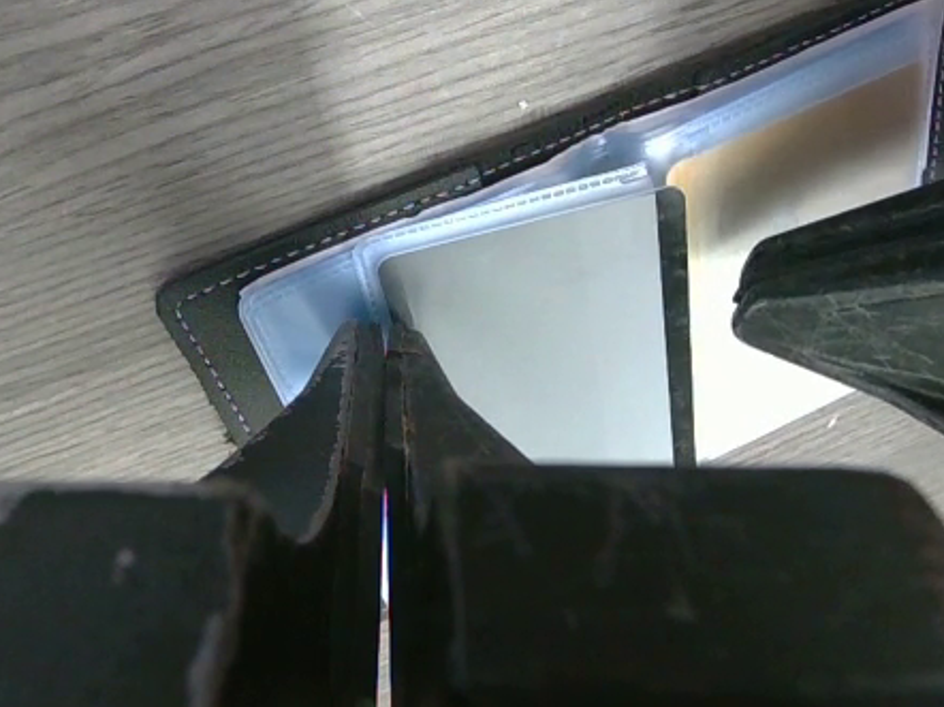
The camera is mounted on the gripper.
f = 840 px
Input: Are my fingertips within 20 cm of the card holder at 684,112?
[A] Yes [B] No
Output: A
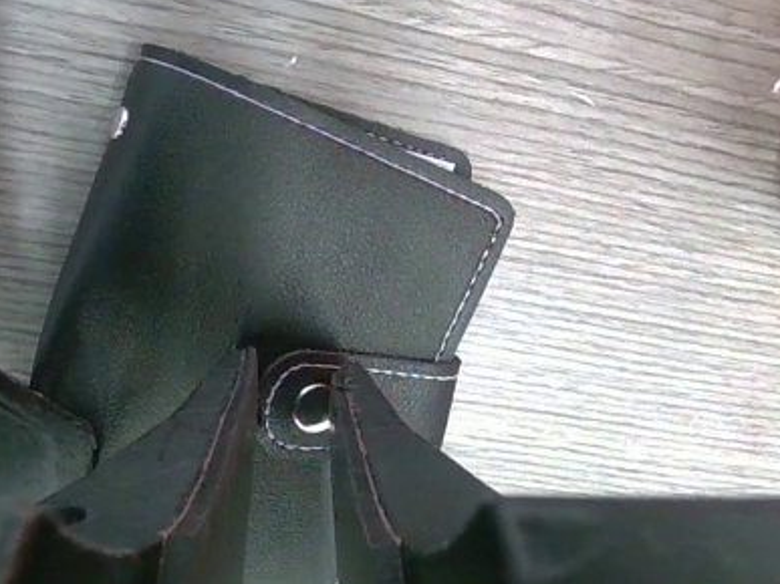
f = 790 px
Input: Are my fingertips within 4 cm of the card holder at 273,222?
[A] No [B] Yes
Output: B
